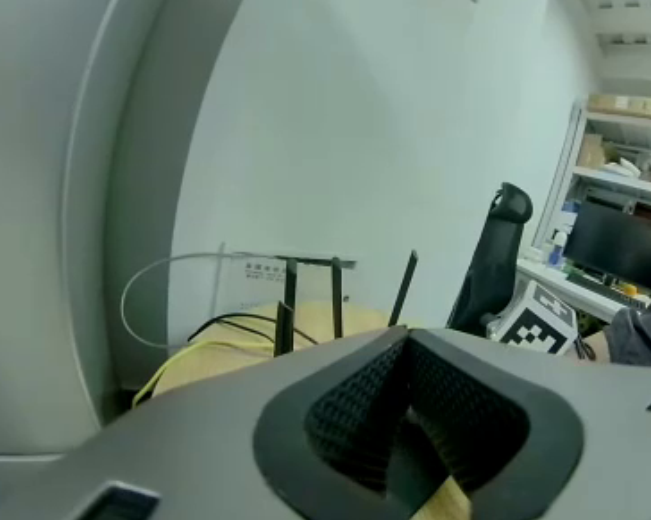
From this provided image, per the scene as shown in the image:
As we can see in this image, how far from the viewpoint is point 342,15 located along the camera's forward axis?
15.69 inches

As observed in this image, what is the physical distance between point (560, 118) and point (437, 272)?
1519mm

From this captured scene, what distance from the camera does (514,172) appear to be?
1148 mm

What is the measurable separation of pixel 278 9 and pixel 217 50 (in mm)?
131

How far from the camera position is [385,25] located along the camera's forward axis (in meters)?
0.43

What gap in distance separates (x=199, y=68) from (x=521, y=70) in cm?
95.7

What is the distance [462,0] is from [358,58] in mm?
380

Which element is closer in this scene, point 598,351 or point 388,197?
point 598,351

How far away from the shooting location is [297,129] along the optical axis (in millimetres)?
491

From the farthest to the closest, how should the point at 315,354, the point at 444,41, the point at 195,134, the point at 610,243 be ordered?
the point at 610,243, the point at 444,41, the point at 195,134, the point at 315,354

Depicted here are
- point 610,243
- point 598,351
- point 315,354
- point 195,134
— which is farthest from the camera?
point 610,243

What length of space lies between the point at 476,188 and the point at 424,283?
14.04 inches

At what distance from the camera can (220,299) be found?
0.60 m

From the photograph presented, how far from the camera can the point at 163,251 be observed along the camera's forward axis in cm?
51.9

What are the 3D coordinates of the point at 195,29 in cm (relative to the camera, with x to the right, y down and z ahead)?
(-24.7, -35.5, 35.2)

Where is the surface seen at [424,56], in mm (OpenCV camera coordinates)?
(210, -481, 489)

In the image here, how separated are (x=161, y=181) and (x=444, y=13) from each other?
28.85 inches

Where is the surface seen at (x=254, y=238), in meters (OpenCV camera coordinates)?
(-0.143, -0.040, 0.567)

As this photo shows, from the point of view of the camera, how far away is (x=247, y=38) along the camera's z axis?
1.252 feet

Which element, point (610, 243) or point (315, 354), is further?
point (610, 243)

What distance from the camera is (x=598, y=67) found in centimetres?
111.0

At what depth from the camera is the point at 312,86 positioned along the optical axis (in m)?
0.46

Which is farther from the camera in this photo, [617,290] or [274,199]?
[617,290]
